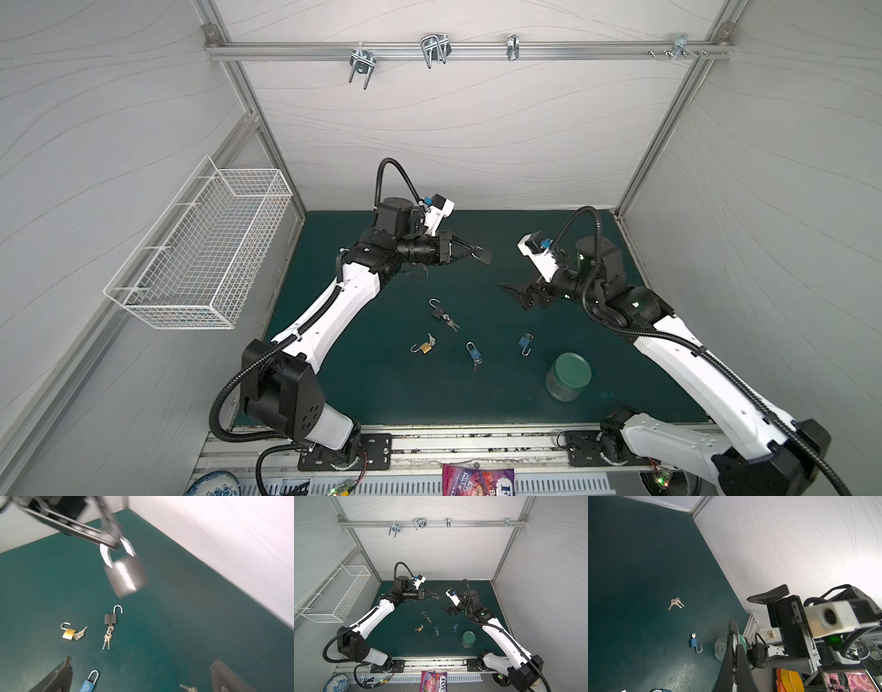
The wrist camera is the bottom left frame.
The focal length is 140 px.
Give the two-axis move, ignoring depth, that centers the gripper on the grey padlock located at (127, 578). No need to be exact. Write numbers in words.
One centimetre to the left; four centimetres up

How far ahead of the fingertips is the grey padlock located at (127, 578), measured along the gripper's pointing direction? No need to be exact. Write numbers in words.
Five centimetres

